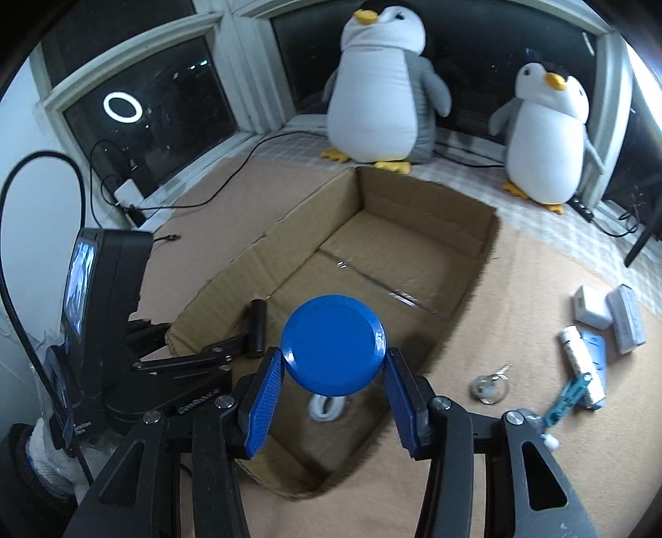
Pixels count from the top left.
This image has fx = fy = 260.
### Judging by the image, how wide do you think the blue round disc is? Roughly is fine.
0.05 meters

